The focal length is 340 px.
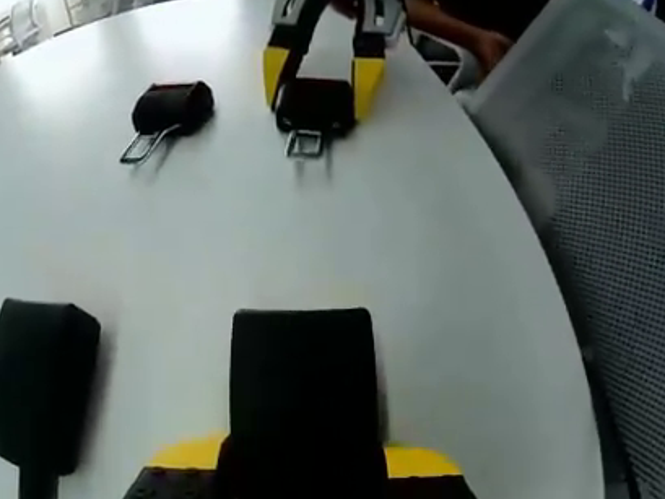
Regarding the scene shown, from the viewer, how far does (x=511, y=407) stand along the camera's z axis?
13.2 centimetres

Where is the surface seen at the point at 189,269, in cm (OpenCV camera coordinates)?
(-6.9, 0.9, 15.7)

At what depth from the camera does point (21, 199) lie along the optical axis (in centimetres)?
17.6

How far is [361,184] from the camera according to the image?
19.9 cm

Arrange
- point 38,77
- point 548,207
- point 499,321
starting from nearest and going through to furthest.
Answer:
point 499,321
point 548,207
point 38,77

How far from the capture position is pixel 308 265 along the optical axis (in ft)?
0.54

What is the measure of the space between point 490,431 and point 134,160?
0.816 feet

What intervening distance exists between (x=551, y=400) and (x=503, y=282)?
69mm

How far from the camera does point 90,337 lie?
11.6cm

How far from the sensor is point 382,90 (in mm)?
272

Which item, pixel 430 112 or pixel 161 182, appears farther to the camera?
pixel 430 112

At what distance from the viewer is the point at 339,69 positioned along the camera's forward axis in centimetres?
28.9

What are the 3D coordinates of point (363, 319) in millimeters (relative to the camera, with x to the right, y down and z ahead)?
(10, 22, 108)

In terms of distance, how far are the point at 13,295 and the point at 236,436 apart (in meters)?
0.17

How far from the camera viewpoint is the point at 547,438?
0.404ft

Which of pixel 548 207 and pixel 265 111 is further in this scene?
pixel 265 111

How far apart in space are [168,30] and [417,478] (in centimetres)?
52.5

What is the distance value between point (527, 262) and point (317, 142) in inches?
5.89

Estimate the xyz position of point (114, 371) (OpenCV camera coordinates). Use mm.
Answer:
(-96, 53, 123)

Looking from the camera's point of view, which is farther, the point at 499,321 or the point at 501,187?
the point at 501,187

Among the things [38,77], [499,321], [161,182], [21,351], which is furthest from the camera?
[38,77]

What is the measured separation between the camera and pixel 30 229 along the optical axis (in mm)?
161

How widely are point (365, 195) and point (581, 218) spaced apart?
146 millimetres
